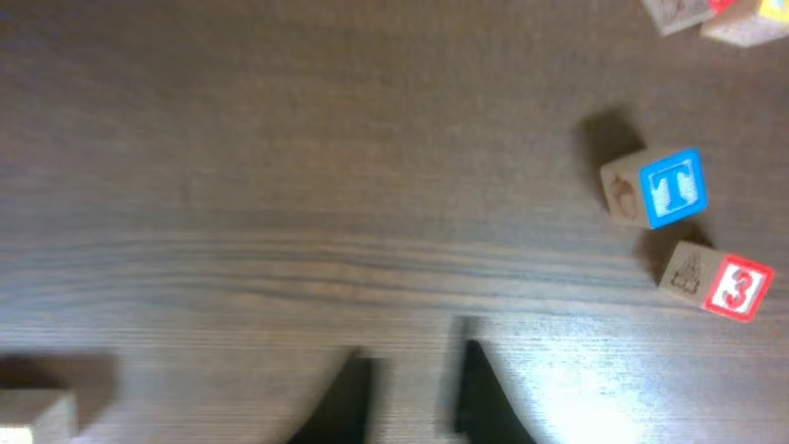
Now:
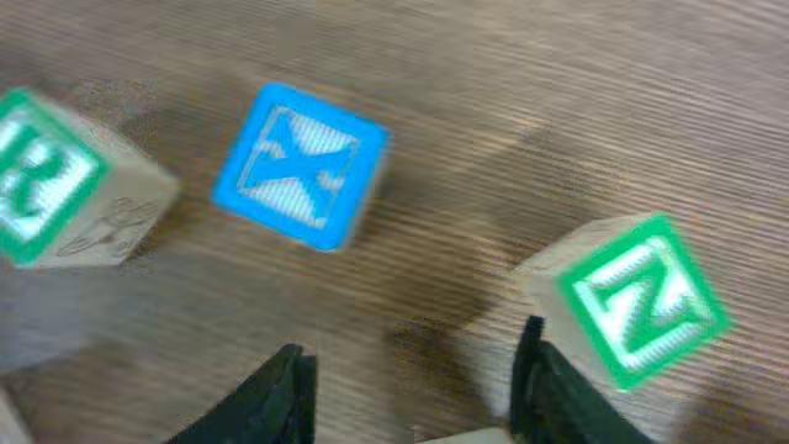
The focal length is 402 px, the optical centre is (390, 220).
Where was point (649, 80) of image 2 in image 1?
out of view
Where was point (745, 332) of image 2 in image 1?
out of view
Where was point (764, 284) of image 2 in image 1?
out of view
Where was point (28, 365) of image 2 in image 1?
out of view
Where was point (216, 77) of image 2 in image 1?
out of view
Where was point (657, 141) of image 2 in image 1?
out of view
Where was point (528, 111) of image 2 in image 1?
out of view
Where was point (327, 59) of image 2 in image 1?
out of view
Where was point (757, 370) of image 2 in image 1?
out of view
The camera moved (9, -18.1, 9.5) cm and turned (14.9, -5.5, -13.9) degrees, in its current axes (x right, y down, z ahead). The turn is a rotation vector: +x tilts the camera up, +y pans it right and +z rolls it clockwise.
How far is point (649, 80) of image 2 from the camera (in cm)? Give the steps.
Same point in image 1: out of view, so can't triangulate
Depth ≈ 12.3 cm
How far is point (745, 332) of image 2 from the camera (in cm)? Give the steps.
Same point in image 1: out of view, so can't triangulate
Depth ≈ 11.7 cm
